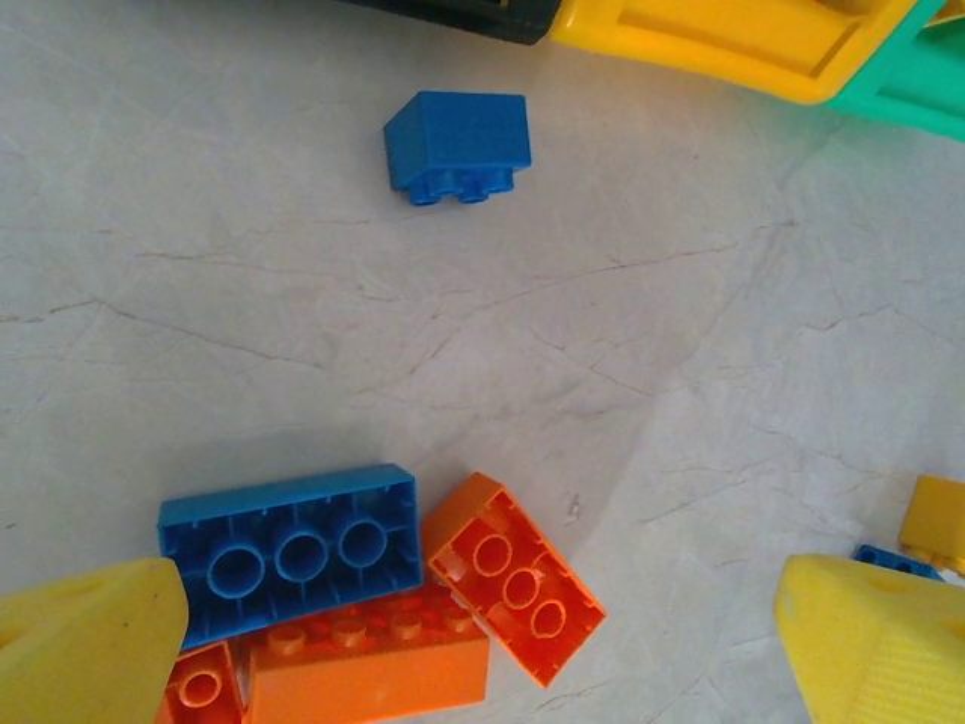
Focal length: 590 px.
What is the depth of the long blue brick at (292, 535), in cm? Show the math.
Actual size ≈ 3.5 cm
Edges: (280, 482), (310, 613)
Apparent size = √((310 - 280)² + (613 - 482)²) = 134 px
Depth = focal length · actual size / apparent size = 590 · 3.5 / 134 = 15.4 cm
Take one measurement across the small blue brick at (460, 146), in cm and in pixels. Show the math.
Actual size ≈ 4.3 cm
Edges: (385, 149), (530, 144)
Apparent size = √((530 - 385)² + (149 - 144)²) = 145 px
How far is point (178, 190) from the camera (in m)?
0.154
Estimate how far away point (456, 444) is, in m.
0.194
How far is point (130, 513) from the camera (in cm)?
15.4
